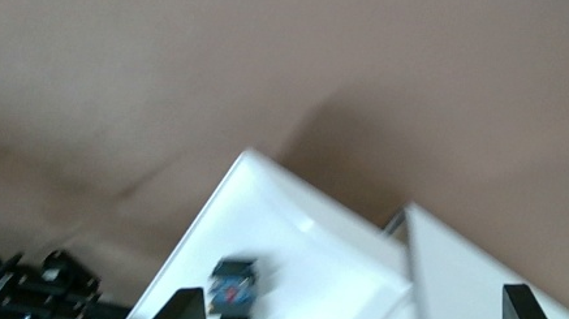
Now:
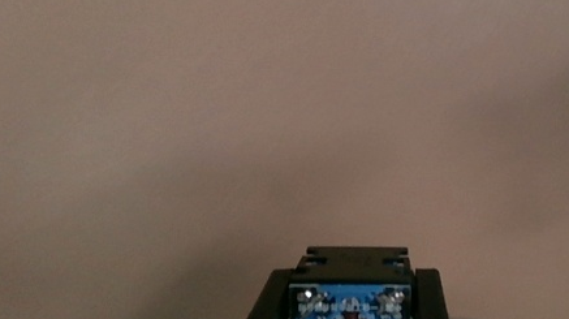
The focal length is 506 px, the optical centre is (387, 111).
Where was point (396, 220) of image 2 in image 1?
[298, 34]
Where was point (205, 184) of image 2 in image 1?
[168, 25]
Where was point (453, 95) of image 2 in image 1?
out of view
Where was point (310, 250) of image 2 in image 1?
moved
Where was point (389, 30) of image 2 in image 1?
out of view
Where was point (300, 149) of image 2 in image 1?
out of view
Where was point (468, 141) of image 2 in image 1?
out of view
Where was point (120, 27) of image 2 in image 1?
out of view
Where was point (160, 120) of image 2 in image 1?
out of view
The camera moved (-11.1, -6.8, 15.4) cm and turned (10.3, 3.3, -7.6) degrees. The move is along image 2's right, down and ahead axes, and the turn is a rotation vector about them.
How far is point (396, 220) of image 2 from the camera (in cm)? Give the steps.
Match in image 1: (298, 34)
Lens distortion: small
With the camera's turn undone = (298, 34) rotated by (-10.3, -3.3, 7.6) degrees = (274, 112)
Shift in x = 274 − 396 = -122 px
Pixels from centre = 274 − 387 = -113 px
Depth = (focal length × move right − pixels from centre × move ahead) ÷ shift = (506 × (-11.1) − (-113) × 15.4) ÷ (-122) = (-5616.6 − (-1740.2)) ÷ (-122) = -3876.4 ÷ (-122) = 31.8 cm
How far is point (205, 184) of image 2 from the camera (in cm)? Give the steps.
Match in image 1: (168, 25)
Lens distortion: small
With the camera's turn undone = (168, 25) rotated by (-10.3, -3.3, 7.6) degrees = (145, 85)
Shift in y = 85 − 184 = -99 px
Pixels from centre = 85 − 111 = -26 px
Depth = (focal length × move down − pixels from centre × move ahead) ÷ shift = (506 × (-6.8) − (-26) × 15.4) ÷ (-99) = (-3440.8 − (-400.4)) ÷ (-99) = -3040.4 ÷ (-99) = 30.7 cm
